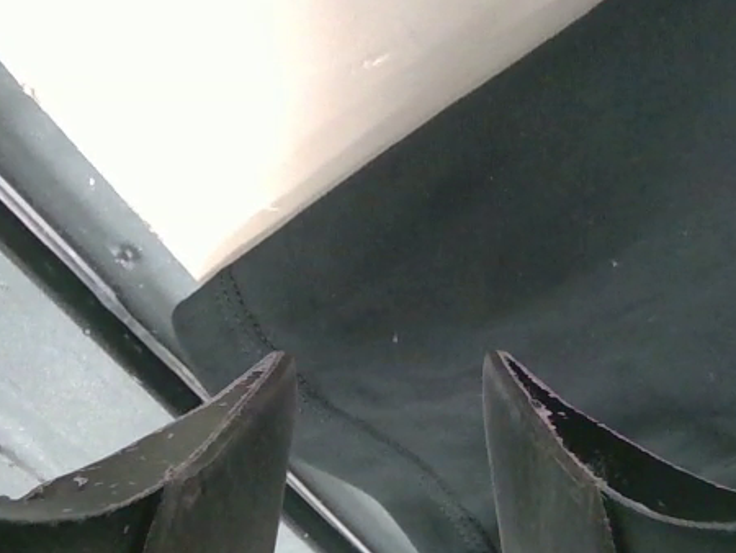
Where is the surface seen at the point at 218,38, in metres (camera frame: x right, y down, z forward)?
(-0.034, -0.055, 0.149)

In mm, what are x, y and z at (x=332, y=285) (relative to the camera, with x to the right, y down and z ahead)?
(-9, 2, 172)

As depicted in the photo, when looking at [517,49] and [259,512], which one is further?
[517,49]

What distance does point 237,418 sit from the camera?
10.2 centimetres

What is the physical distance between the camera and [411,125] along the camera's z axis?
0.511 ft

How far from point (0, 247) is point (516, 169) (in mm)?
143

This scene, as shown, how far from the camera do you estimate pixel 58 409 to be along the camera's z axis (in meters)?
0.214

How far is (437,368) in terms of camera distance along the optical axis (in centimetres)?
18.4

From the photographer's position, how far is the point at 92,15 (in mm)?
148

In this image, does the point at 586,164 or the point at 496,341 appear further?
the point at 496,341

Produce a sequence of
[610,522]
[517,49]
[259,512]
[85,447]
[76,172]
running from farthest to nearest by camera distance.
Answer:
[85,447] → [76,172] → [517,49] → [259,512] → [610,522]

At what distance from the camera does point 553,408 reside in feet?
0.347

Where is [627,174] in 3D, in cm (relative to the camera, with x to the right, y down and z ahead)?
(6.3, -2.5, 15.1)

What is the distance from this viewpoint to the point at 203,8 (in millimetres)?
146

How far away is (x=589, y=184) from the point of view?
152 millimetres

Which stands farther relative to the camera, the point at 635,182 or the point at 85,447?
the point at 85,447

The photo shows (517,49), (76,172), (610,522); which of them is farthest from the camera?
(76,172)

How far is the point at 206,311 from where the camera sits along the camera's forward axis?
178 mm

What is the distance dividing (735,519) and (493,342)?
0.397ft

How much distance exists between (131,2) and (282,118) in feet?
0.136

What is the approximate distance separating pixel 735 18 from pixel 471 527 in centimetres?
16.8

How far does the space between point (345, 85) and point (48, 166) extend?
0.280 feet

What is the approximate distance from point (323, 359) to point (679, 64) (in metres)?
0.116
